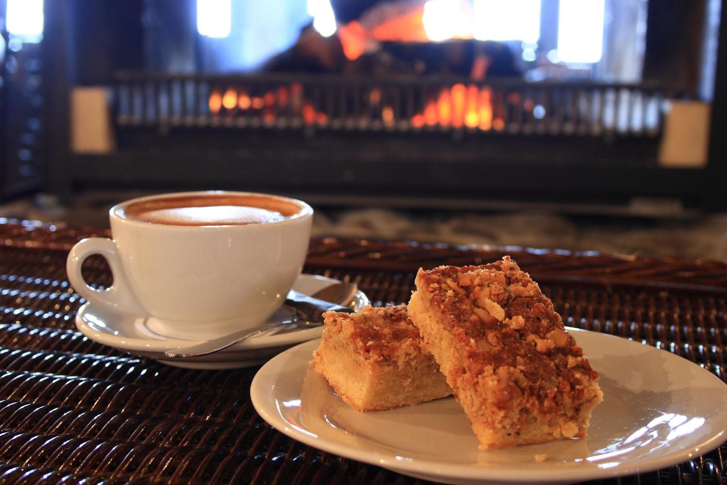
Along the viewing direction, how far away is the white coffee cup at [197, 270]? 556 mm
The crumb cake slice at [504, 354] — depth? 464 mm
Give the depth of the metal fire grate at [386, 103] relative to the camera. 1533 mm
From the camera, how far is the white saucer at [226, 357]? 538 mm
So how far is the metal fire grate at [386, 103] from the crumb cake slice at [504, 354]? 1094 mm
